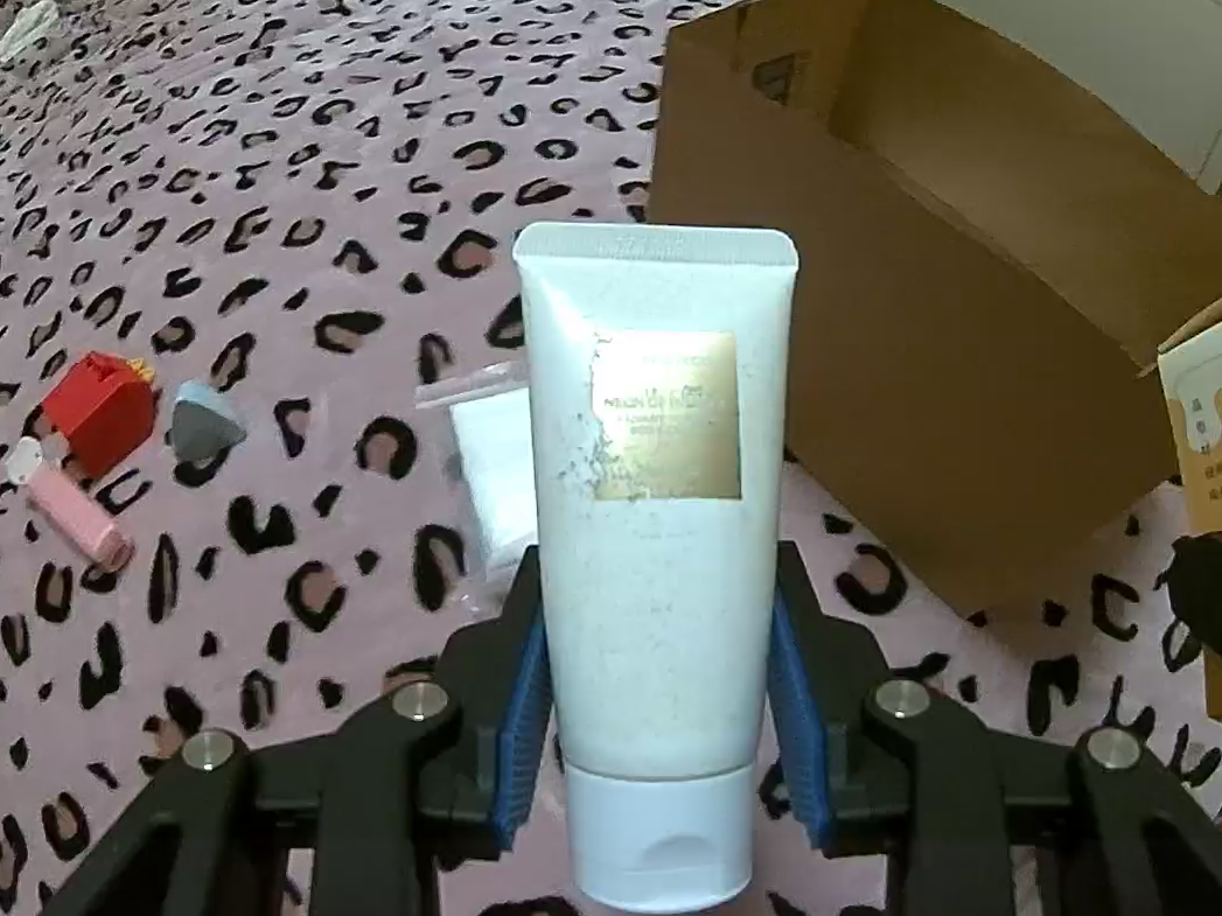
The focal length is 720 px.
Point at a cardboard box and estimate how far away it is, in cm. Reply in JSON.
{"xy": [914, 299], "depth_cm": 22.0}
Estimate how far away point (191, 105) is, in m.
0.55
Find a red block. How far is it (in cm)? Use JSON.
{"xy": [97, 414], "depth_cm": 29.0}
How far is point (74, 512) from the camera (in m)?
0.26
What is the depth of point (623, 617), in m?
0.09
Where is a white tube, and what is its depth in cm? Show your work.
Pixel: (653, 521)
Opposite edges: (542, 566), (774, 573)
Apparent span = sqrt((774 - 542)^2 + (573 - 566)^2) = 232 px
Physical span: about 3.3 cm
Distance = focal length * physical span / apparent span = 720 * 3.3 / 232 = 10.2 cm
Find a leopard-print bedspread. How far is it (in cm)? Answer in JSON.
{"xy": [213, 180], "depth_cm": 46.7}
